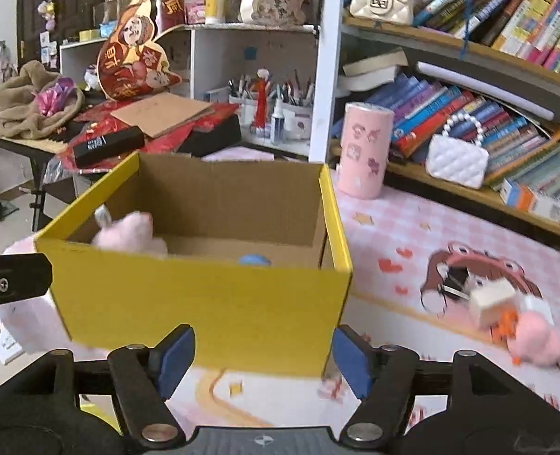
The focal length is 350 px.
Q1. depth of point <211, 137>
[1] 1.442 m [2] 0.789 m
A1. 2

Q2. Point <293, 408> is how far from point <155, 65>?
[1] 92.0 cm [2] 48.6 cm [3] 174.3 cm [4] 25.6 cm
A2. 1

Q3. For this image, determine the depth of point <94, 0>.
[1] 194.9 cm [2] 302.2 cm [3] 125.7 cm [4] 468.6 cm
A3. 3

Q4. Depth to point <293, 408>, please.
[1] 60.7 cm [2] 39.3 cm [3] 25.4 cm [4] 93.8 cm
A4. 3

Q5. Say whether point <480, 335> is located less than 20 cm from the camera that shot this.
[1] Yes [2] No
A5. 2

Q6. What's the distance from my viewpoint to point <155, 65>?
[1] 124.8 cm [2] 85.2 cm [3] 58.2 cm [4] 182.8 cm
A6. 2

